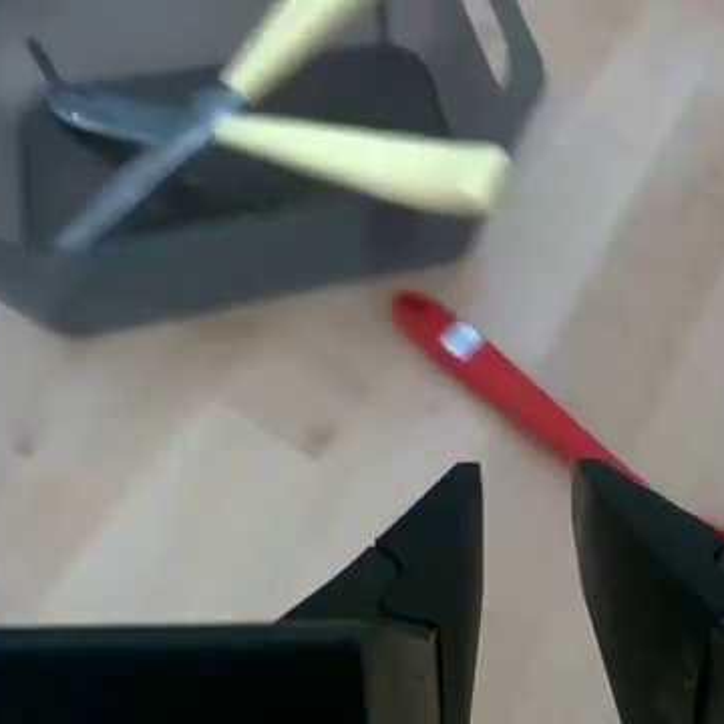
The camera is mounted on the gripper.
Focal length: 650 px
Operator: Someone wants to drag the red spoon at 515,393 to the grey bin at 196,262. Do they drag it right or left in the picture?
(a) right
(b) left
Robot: b
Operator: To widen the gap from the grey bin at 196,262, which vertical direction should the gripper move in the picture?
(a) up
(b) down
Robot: b
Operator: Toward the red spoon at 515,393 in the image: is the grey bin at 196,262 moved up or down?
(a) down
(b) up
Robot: a
